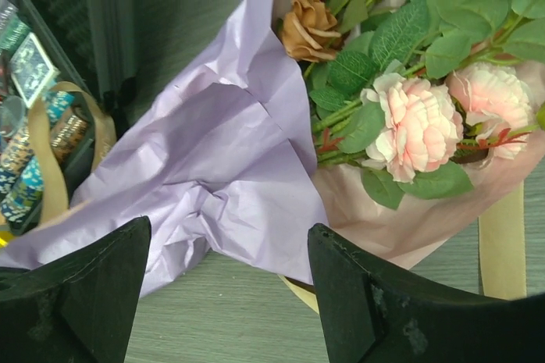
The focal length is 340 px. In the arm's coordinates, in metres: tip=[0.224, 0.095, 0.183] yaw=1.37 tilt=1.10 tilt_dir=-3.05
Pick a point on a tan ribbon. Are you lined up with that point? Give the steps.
Tan ribbon: pixel (501, 237)
Spot straight below the gripper: (327, 232)
Error right in the picture ≈ 0.125 m
Error up in the picture ≈ -0.004 m
Picture right, in the arm's axes = (cos(yaw), sin(yaw)) = (cos(1.37), sin(1.37)) = (0.199, 0.980)
Picture up, in the arm's axes = (-sin(yaw), cos(yaw)) = (-0.980, 0.199)
Move = error right × picture right + error up × picture up = 0.125 × (0.199, 0.980) + (-0.004) × (-0.980, 0.199) = (0.029, 0.122) m
Goal = tip + move = (0.224, 0.095) + (0.029, 0.122) = (0.253, 0.217) m
Length of the move = √(0.029² + 0.122²) = 0.125 m
Lined up (within 0.02 m)? 0.125 ≥ 0.02, so no
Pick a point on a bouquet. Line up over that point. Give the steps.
Bouquet: pixel (371, 111)
Spot straight below the gripper: (327, 232)
Error right in the picture ≈ 0.050 m
Error up in the picture ≈ 0.082 m
Picture right, in the arm's axes = (cos(yaw), sin(yaw)) = (cos(1.37), sin(1.37)) = (0.199, 0.980)
Picture up, in the arm's axes = (-sin(yaw), cos(yaw)) = (-0.980, 0.199)
Move = error right × picture right + error up × picture up = 0.050 × (0.199, 0.980) + 0.082 × (-0.980, 0.199) = (-0.070, 0.065) m
Goal = tip + move = (0.224, 0.095) + (-0.070, 0.065) = (0.154, 0.160) m
Length of the move = √((-0.070)² + 0.065²) = 0.096 m
Already lined up (within 0.02 m)? 0.096 ≥ 0.02, so no
